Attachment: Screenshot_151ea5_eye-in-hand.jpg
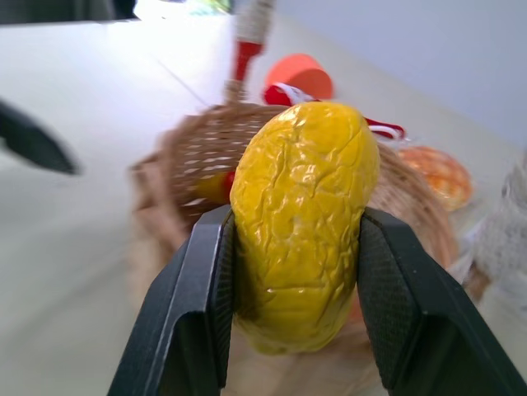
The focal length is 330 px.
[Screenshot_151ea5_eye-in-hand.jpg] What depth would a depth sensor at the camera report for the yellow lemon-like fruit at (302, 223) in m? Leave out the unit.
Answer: 0.081
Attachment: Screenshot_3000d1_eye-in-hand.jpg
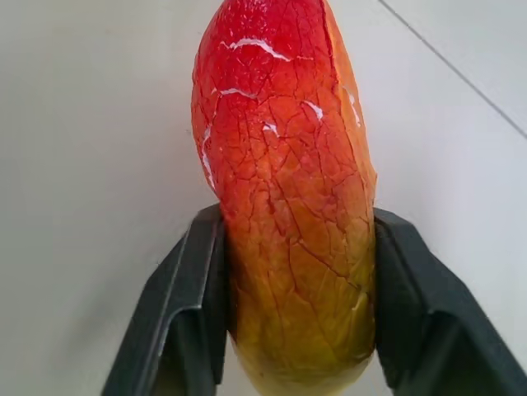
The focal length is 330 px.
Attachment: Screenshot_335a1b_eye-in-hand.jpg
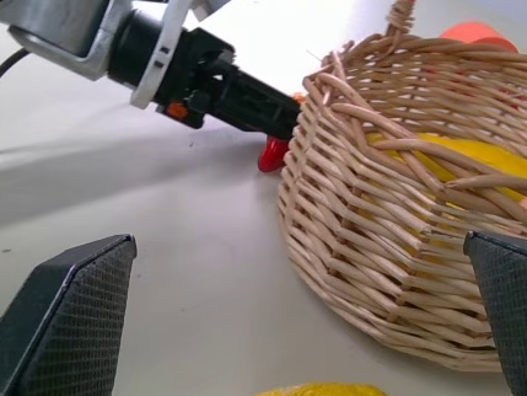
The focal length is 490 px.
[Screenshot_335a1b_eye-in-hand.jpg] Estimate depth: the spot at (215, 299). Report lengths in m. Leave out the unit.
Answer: 0.249
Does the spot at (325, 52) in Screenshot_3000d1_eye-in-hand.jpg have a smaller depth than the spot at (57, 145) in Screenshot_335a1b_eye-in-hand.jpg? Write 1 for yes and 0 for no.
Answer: 1
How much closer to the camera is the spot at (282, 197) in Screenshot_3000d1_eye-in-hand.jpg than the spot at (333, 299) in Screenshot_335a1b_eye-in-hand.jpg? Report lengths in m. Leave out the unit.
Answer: 0.171
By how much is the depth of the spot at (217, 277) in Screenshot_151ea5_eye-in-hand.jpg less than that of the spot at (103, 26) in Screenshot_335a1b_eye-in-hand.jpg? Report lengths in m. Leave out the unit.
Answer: 0.224
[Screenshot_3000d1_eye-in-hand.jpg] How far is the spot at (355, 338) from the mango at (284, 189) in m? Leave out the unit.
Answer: 0.034
